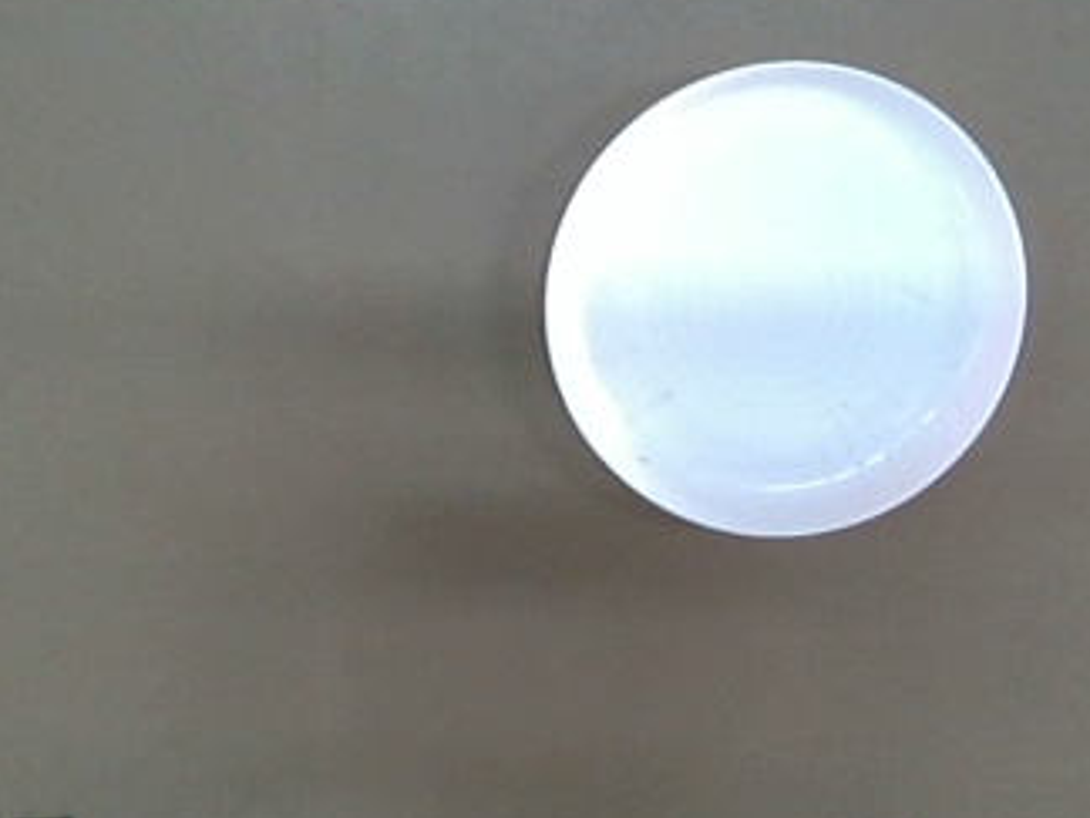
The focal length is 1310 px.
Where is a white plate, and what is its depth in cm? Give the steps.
Pixel: (788, 287)
Edges: (546, 297), (1024, 297)
Size in pixels = 1024 - 546 = 478 px
True size ≈ 18.4 cm
Depth = focal length × true size / size in pixels = 1310 × 18.4 / 478 = 50.4 cm
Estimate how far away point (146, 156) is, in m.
0.501
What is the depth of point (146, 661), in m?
0.548
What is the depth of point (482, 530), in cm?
53.6
